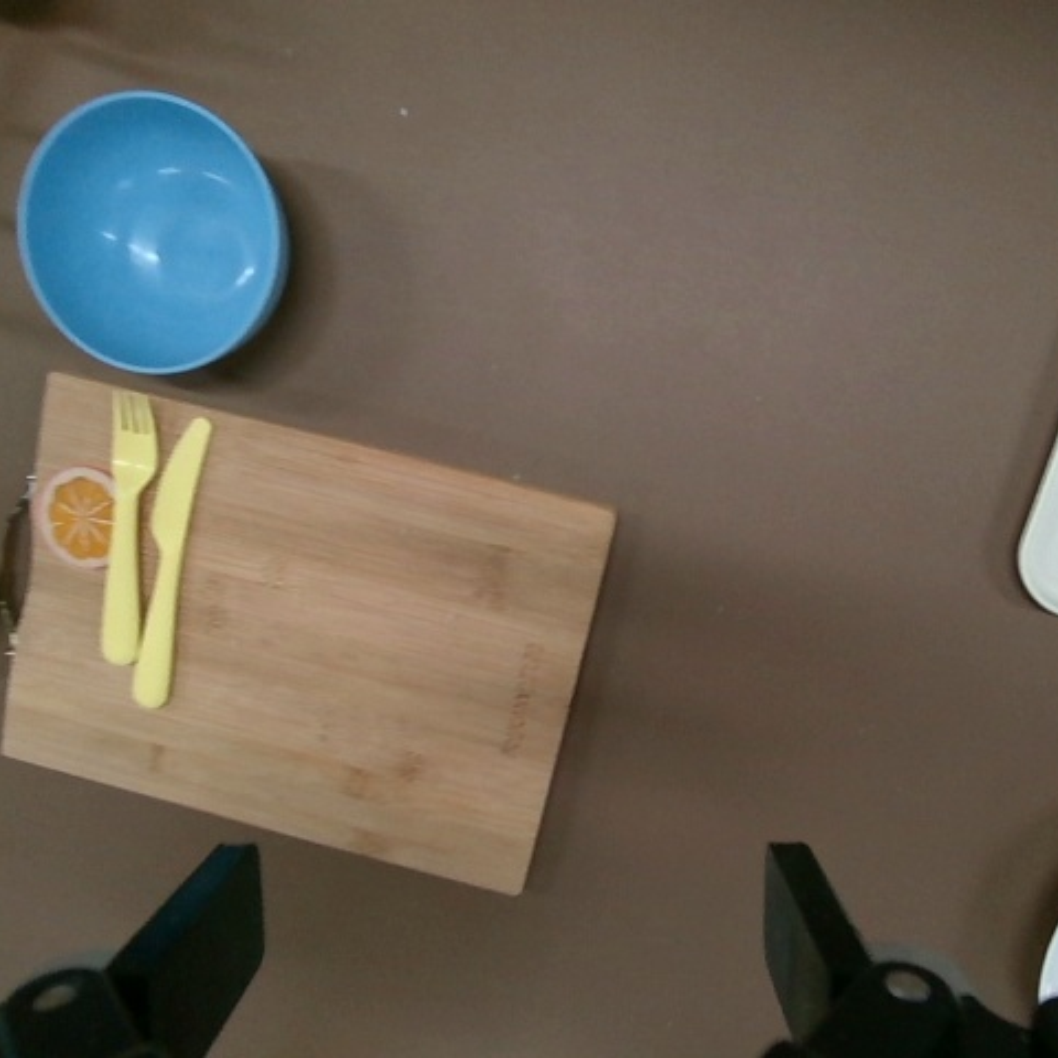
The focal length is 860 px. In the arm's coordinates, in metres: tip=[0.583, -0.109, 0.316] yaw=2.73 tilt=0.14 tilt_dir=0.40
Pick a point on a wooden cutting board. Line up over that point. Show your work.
Wooden cutting board: pixel (389, 607)
Spot straight below the gripper: (604, 544)
Offset right in the image: about -0.121 m
Offset up in the image: about -0.035 m
Image right, in the arm's axes = (cos(yaw), sin(yaw)) = (cos(2.73), sin(2.73)) = (-0.916, 0.400)
Image up, in the arm's axes = (-sin(yaw), cos(yaw)) = (-0.400, -0.916)
Move = offset right * image right + offset up * image up = -0.121 * (-0.916, 0.400) + (-0.035) * (-0.400, -0.916) = (0.125, -0.016) m
New position = tip + move = (0.583, -0.109) + (0.125, -0.016) = (0.708, -0.125) m
Distance to move = sqrt(0.125^2 + (-0.016)^2) = 0.126 m
Lined up before moving (within 0.02 m)? 0.126 >= 0.02, so no
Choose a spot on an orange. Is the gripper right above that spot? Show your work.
Orange: pixel (80, 494)
Spot straight below the gripper: (604, 544)
Offset right in the image: about -0.298 m
Offset up in the image: about 0.031 m
Image right, in the arm's axes = (cos(yaw), sin(yaw)) = (cos(2.73), sin(2.73)) = (-0.916, 0.400)
Image up, in the arm's axes = (-sin(yaw), cos(yaw)) = (-0.400, -0.916)
Move = offset right * image right + offset up * image up = -0.298 * (-0.916, 0.400) + 0.031 * (-0.400, -0.916) = (0.261, -0.148) m
New position = tip + move = (0.583, -0.109) + (0.261, -0.148) = (0.844, -0.257) m
Distance to move = sqrt(0.261^2 + (-0.148)^2) = 0.300 m
Lined up (within 0.02 m)? 0.300 >= 0.02, so no
